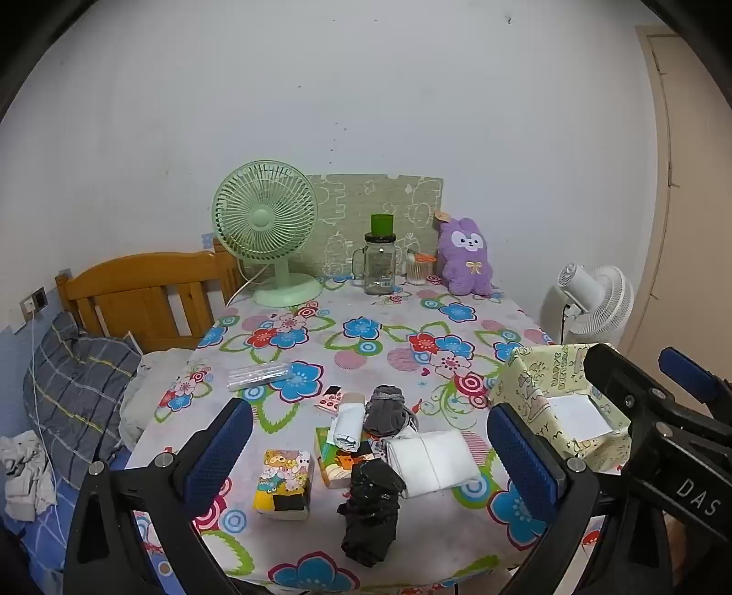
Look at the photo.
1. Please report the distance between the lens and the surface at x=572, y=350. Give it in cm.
Around 30.6 cm.
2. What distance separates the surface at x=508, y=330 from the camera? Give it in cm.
Around 53.5 cm.
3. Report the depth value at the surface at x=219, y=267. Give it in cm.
Around 70.3 cm.
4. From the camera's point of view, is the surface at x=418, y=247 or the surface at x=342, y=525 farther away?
The surface at x=418, y=247.
